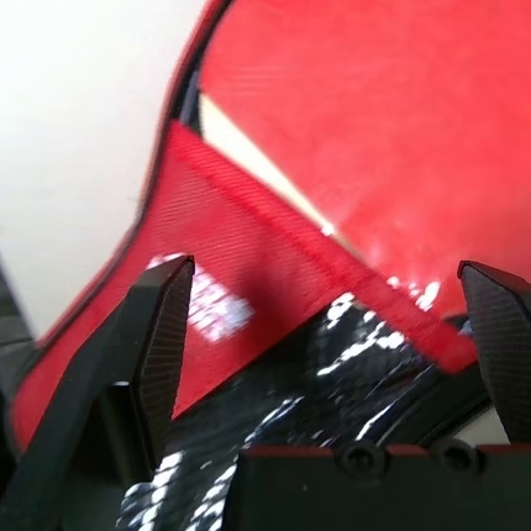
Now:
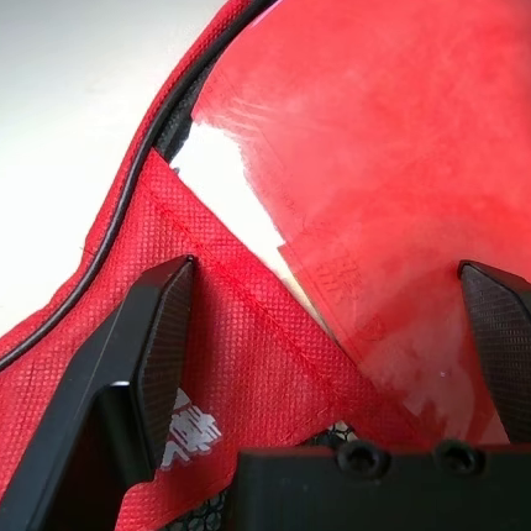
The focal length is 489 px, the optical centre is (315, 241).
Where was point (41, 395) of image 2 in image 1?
hidden
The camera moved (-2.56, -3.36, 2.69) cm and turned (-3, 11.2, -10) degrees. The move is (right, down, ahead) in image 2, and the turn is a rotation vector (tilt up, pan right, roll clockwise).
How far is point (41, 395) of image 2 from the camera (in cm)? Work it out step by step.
Match in image 1: hidden, so can't triangulate
Estimated depth ≈ 10.7 cm
